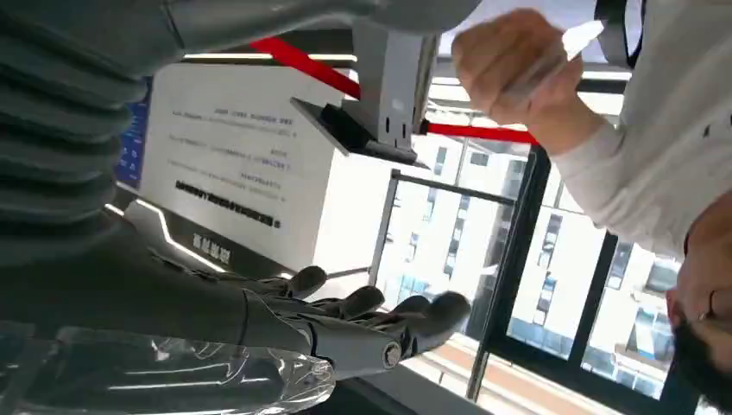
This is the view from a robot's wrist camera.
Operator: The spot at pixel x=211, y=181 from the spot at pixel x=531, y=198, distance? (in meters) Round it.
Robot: approximately 3.17 m
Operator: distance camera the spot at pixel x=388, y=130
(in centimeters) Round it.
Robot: approximately 117 cm
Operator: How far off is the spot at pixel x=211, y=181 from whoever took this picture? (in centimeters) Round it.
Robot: approximately 399 cm
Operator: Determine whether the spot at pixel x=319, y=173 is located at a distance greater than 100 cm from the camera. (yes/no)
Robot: yes
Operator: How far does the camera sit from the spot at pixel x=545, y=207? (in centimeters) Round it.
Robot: approximately 313 cm
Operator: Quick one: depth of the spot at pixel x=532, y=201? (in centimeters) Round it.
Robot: approximately 309 cm
